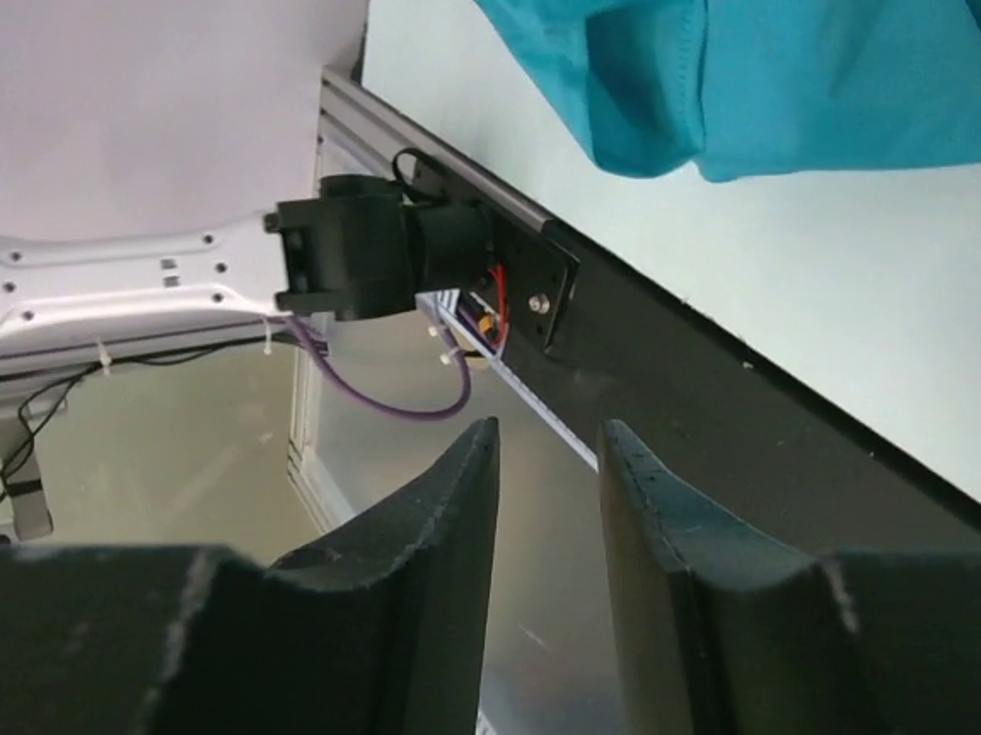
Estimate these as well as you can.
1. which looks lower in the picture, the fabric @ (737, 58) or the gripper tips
The gripper tips.
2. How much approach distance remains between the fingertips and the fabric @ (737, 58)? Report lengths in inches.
7.6 inches.
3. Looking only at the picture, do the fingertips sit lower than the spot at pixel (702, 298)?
Yes.
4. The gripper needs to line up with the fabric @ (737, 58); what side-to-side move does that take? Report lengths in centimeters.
Right 7.9 centimeters.
